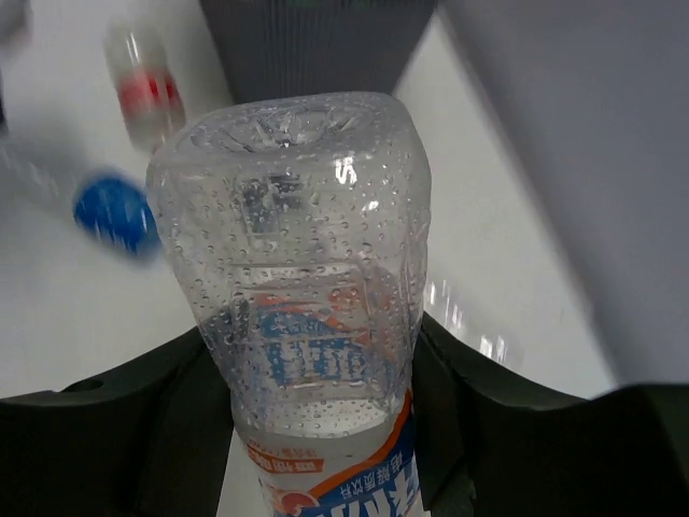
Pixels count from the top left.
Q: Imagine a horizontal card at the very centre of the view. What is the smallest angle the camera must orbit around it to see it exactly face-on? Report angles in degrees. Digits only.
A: 17
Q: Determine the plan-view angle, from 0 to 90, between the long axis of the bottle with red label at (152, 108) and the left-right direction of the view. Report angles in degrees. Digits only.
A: 67
